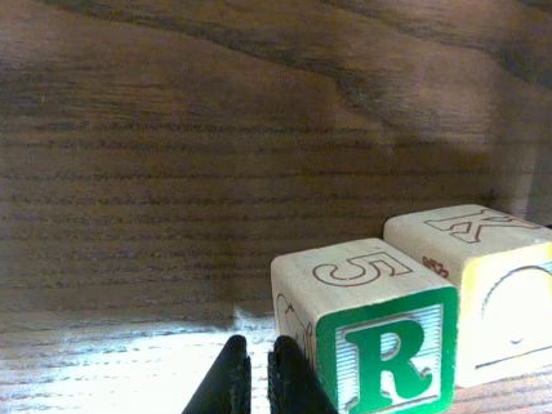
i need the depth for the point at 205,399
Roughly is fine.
about 7 cm
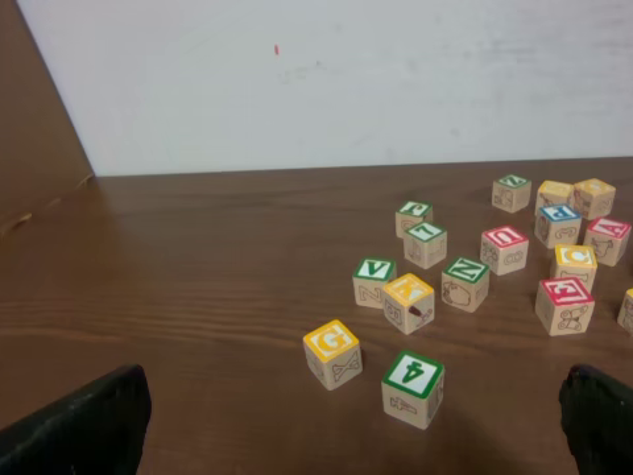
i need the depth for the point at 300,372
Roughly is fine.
about 32 cm
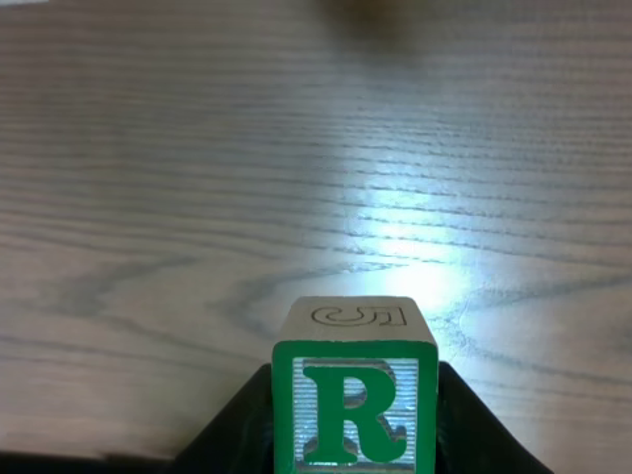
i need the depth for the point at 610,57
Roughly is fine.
about 14 cm
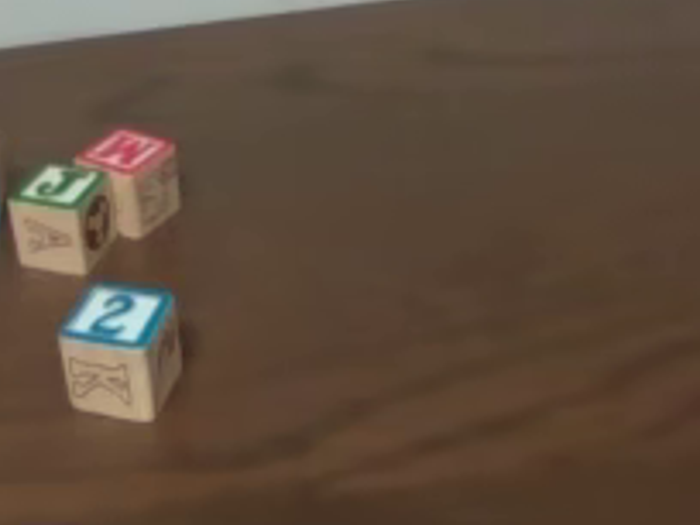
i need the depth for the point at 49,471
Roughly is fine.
about 33 cm
